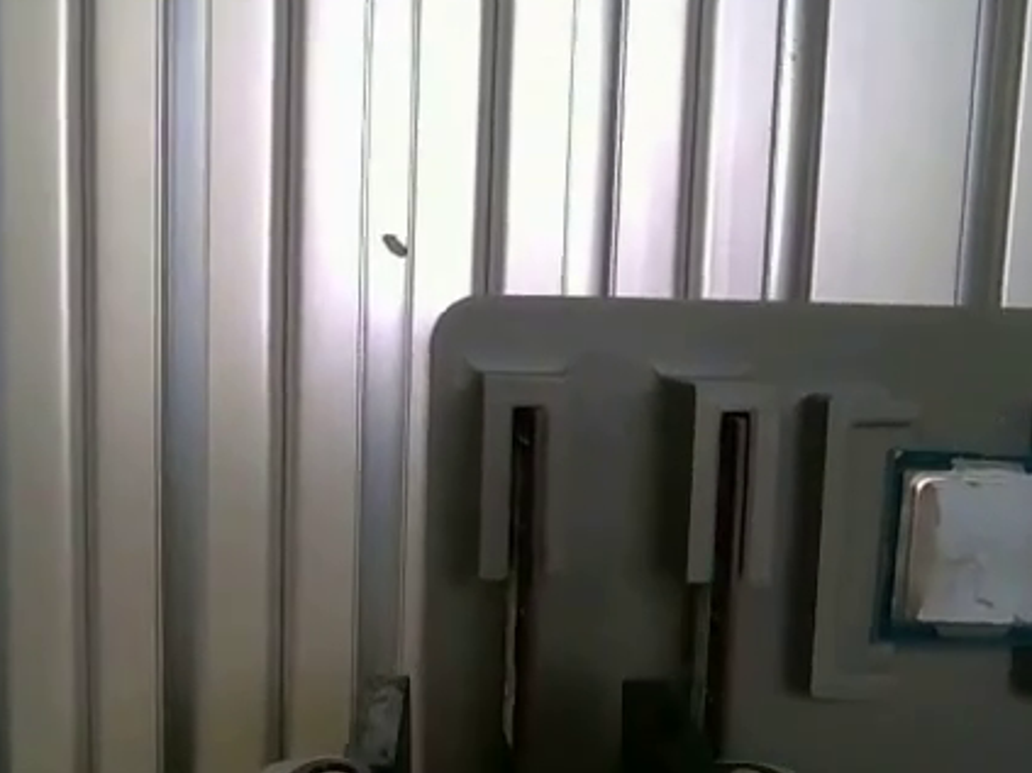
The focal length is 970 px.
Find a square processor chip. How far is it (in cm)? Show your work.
Pixel: (974, 566)
Opposite edges: (969, 639), (985, 456)
Size in pixels = √((985 - 969)² + (639 - 456)²) = 184 px
Physical size ≈ 3.5 cm
Depth = focal length × physical size / size in pixels = 970 × 3.5 / 184 = 18.5 cm
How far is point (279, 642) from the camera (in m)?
0.197
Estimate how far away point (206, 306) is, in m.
0.189
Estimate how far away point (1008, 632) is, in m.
0.183
